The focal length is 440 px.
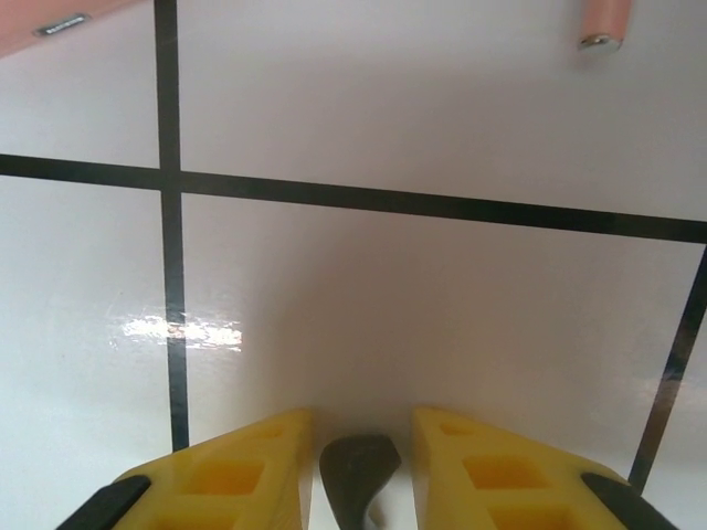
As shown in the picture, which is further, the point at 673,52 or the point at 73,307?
the point at 73,307

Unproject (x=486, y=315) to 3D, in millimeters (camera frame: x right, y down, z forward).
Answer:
(26, 9, 84)

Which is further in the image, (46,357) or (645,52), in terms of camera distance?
(46,357)

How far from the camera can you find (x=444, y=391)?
8.9cm

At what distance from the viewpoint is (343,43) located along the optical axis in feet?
0.235

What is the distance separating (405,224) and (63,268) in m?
0.069

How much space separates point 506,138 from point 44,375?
0.107 meters

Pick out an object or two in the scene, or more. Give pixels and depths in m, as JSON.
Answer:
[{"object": "salmon-pink earbud stem", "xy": [604, 20], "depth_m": 0.065}]

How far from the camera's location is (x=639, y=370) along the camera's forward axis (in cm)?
8.5

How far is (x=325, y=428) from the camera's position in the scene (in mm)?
94

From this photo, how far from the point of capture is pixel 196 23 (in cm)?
7.2

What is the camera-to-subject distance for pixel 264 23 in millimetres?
72

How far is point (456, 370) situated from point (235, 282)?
1.86 inches

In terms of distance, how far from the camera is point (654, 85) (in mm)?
70

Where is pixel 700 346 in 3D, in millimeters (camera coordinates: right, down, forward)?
(66, 15, 82)

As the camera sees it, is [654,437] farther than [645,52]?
Yes

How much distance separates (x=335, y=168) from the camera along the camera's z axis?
0.078 m
